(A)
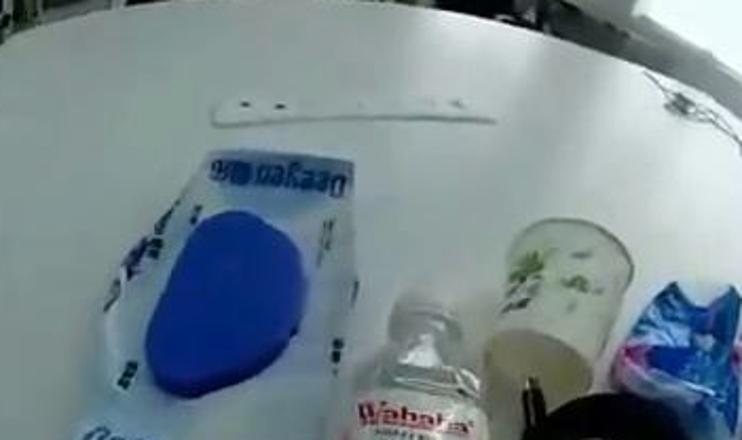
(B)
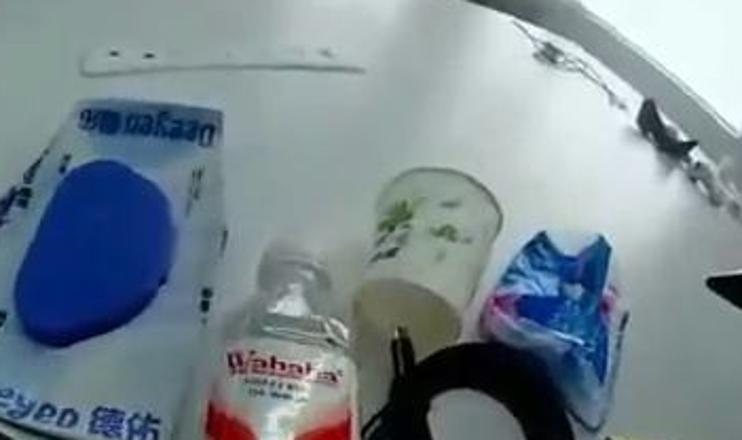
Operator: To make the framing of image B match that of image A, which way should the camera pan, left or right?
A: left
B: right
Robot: A
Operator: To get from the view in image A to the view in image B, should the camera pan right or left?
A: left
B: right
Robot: B
